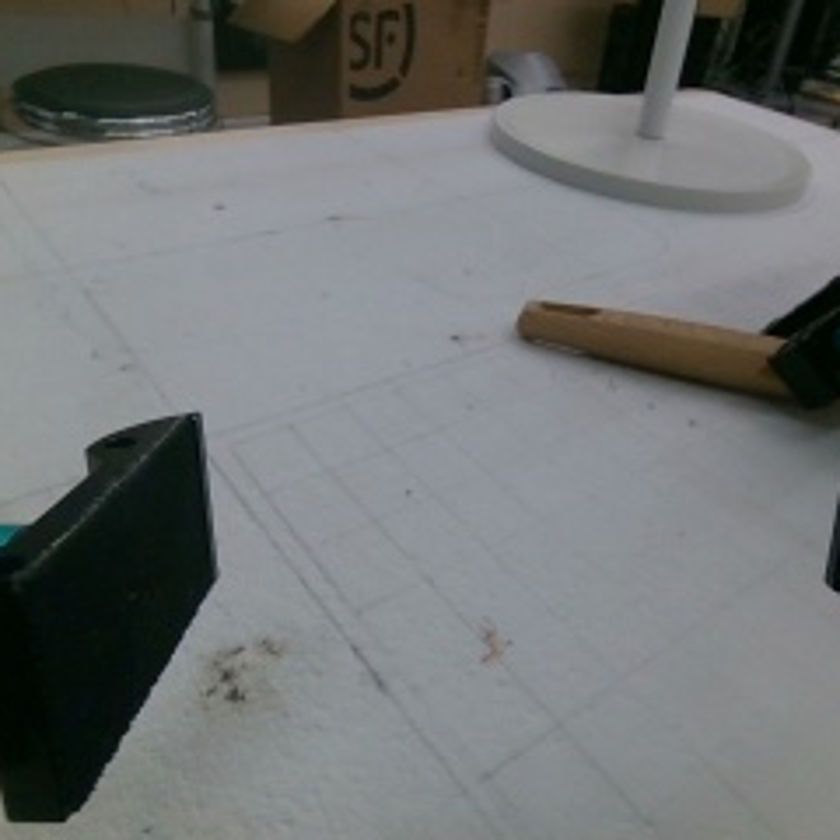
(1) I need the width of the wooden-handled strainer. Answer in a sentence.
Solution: The real-world width of the wooden-handled strainer is close to 2.2 cm.
